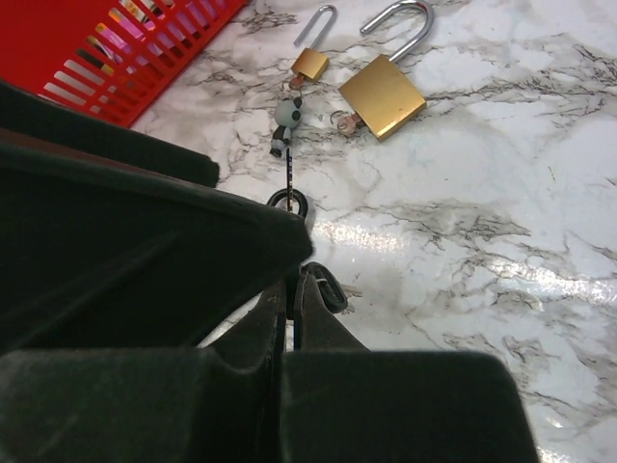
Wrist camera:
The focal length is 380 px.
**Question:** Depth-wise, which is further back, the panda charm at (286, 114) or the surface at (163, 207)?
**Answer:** The panda charm at (286, 114).

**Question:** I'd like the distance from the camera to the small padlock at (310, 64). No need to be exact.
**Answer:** 37 cm.

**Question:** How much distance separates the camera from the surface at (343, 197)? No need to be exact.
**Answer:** 34 cm.

